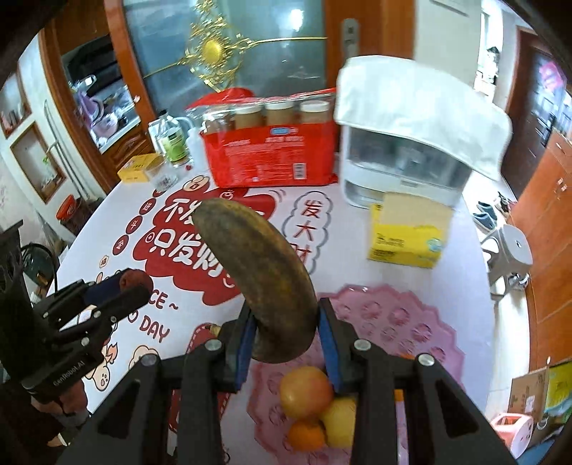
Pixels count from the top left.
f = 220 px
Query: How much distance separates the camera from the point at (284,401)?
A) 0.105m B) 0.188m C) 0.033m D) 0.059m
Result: B) 0.188m
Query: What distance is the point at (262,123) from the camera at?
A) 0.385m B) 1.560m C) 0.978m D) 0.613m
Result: A) 0.385m
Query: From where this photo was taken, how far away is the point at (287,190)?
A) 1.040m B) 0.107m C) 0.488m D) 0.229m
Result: C) 0.488m
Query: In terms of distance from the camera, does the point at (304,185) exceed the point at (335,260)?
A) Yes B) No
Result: A) Yes
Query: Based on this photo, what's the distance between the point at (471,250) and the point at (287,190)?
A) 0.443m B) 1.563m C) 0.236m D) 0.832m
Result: A) 0.443m
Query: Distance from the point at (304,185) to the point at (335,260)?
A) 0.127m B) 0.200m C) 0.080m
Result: B) 0.200m
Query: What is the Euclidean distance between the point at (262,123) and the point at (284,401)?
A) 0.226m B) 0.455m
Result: B) 0.455m
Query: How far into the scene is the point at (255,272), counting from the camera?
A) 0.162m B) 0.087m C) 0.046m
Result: B) 0.087m
